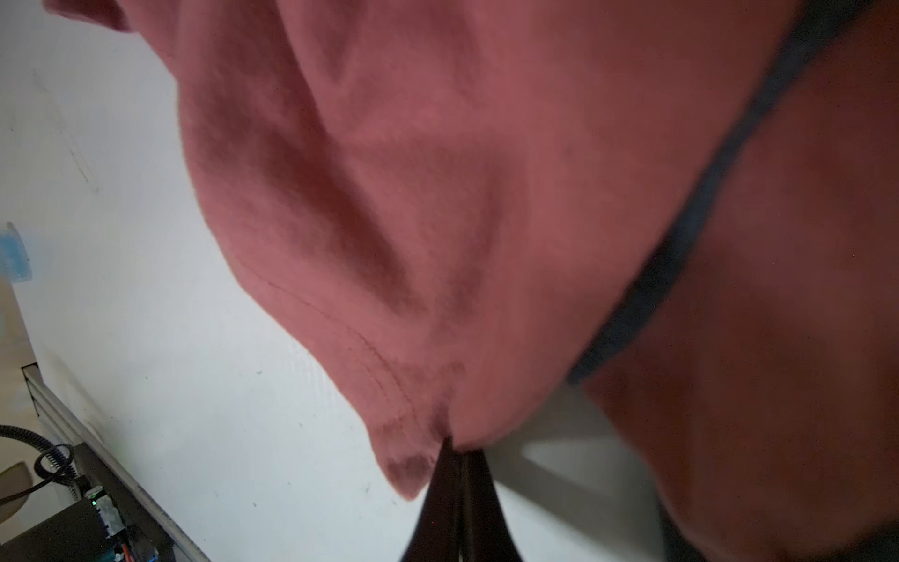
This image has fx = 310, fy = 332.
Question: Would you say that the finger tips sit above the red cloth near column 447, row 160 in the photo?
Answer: No.

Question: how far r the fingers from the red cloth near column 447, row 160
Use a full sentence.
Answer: Right now, the red cloth near column 447, row 160 is 0.078 meters from the gripper tips.

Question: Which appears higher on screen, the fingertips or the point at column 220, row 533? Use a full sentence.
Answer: In the shot, the fingertips appear higher than the point at column 220, row 533.

